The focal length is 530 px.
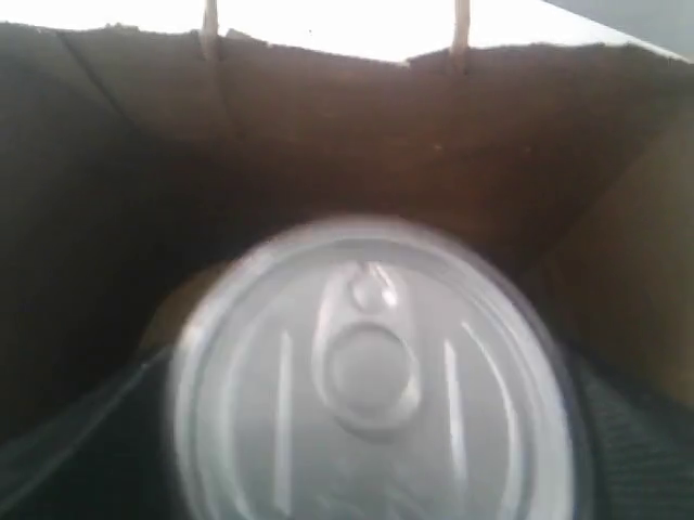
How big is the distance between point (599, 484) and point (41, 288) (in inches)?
6.95

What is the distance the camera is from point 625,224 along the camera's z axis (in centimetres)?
18.3

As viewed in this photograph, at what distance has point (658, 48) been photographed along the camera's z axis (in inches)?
18.96

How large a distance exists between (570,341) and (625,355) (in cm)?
9.3

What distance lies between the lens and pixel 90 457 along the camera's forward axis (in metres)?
0.09

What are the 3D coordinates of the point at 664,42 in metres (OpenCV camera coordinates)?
(0.288, -0.176, 0.487)

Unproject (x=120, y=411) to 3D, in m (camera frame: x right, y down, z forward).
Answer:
(-0.039, 0.031, 0.095)

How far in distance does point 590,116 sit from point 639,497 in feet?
0.39

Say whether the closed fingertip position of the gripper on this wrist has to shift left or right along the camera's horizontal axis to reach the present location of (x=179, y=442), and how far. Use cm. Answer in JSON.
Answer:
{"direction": "left", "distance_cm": 3.2}

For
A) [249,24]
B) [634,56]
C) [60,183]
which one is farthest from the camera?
[249,24]

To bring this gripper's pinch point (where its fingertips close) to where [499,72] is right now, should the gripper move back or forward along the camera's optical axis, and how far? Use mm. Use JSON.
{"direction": "forward", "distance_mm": 34}

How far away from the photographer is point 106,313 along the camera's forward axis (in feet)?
0.71

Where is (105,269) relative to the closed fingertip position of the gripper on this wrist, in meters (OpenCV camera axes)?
(-0.095, -0.021, 0.089)

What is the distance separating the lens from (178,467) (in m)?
0.10

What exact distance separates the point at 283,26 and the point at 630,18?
1.058 feet

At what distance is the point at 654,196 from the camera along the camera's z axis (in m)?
0.17

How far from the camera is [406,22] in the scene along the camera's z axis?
1.629ft

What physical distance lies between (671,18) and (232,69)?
0.52 m

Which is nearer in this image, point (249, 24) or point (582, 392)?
point (582, 392)

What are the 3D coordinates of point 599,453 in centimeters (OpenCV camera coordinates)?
(4.4, 3.8, 9.4)

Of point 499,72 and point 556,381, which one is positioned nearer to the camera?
point 556,381

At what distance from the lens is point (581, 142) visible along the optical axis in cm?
17.7

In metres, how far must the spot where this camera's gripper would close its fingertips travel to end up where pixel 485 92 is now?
0.10

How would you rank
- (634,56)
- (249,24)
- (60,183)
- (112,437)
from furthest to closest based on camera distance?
1. (249,24)
2. (60,183)
3. (634,56)
4. (112,437)

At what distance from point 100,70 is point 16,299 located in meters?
0.08

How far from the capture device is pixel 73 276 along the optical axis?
0.20 m

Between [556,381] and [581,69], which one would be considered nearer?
[556,381]
